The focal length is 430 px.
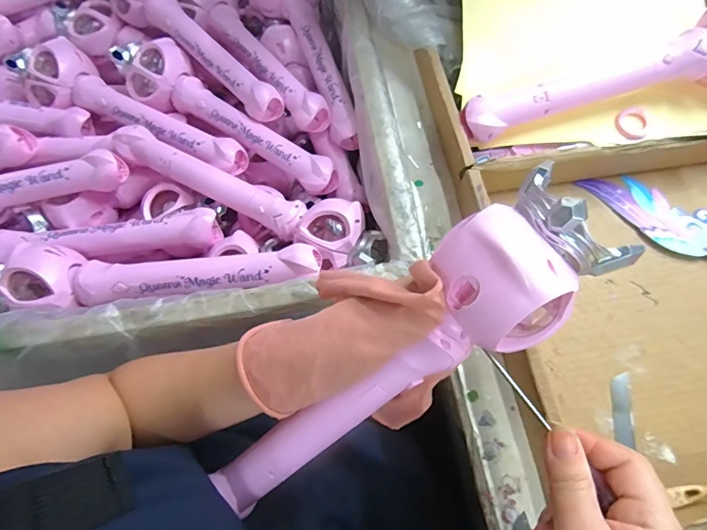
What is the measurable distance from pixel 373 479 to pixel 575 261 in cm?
36.1

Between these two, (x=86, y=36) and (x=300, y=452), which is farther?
(x=86, y=36)

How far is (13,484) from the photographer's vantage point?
185 millimetres

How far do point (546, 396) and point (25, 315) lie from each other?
484mm

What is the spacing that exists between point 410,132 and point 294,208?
0.563ft

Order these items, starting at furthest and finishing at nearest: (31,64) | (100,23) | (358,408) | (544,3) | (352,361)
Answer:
(100,23) > (31,64) > (544,3) > (358,408) > (352,361)

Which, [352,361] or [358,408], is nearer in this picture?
[352,361]

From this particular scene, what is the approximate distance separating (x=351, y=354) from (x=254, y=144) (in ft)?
1.27

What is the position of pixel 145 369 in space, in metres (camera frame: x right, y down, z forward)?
(-0.172, 0.086, 0.354)

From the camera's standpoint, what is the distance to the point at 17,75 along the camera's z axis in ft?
1.97

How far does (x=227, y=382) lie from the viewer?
314 millimetres

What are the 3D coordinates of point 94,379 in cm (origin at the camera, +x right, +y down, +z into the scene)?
(-20.8, 9.2, 34.3)

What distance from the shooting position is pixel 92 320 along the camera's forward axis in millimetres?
411

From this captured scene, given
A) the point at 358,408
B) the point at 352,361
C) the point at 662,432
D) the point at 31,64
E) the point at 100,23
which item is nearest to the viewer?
the point at 352,361

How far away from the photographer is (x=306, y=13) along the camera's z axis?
62.4 cm

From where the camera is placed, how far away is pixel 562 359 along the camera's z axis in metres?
0.43

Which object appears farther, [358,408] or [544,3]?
[544,3]

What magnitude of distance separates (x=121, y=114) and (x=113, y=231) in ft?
0.57

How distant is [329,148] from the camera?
600 millimetres

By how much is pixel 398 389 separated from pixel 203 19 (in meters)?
0.63

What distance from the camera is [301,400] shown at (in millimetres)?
294

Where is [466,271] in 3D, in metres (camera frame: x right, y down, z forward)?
(0.062, 0.004, 0.240)

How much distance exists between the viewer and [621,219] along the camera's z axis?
485 millimetres
